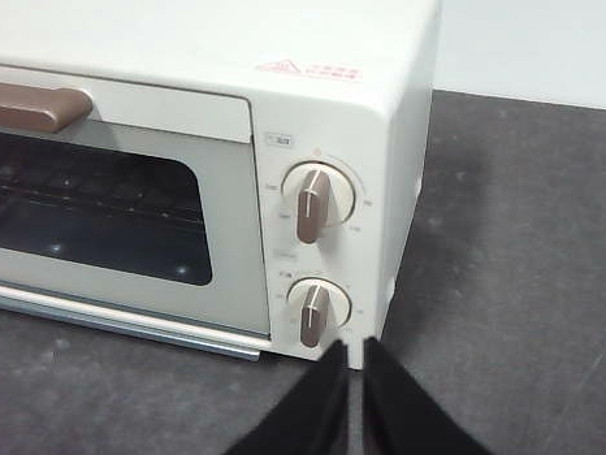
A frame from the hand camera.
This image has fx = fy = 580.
What's farther from the viewpoint: the surface at (78,21) or the surface at (282,141)?
Options: the surface at (282,141) | the surface at (78,21)
=> the surface at (78,21)
Which of the surface at (559,99) and the surface at (386,50) is at the greater distance from the camera?
Options: the surface at (559,99) | the surface at (386,50)
=> the surface at (559,99)
Tell me the distance from the viewpoint to the surface at (82,104).
Options: 0.462 m | 0.284 m | 0.175 m | 0.108 m
=> 0.284 m
quick q: the surface at (109,24) under 0.2 m from the cam?
Options: Yes | No
=> No
Depth estimate for the surface at (555,17), please.
Options: 0.629 m | 1.165 m
=> 0.629 m
I need the actual distance from the surface at (78,21) to the surface at (555,17), not the on-screen one.
Options: 0.519 m | 0.994 m
=> 0.519 m
